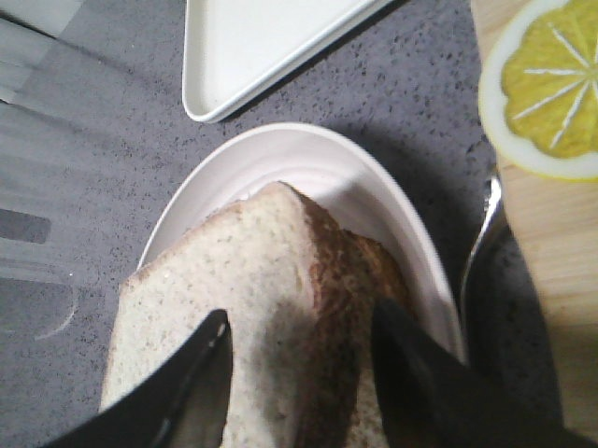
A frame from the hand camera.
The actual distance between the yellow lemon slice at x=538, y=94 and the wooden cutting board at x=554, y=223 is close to 3.6cm.
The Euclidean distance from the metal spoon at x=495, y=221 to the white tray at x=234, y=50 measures 20.7cm.
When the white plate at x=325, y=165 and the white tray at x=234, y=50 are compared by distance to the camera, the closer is the white plate.
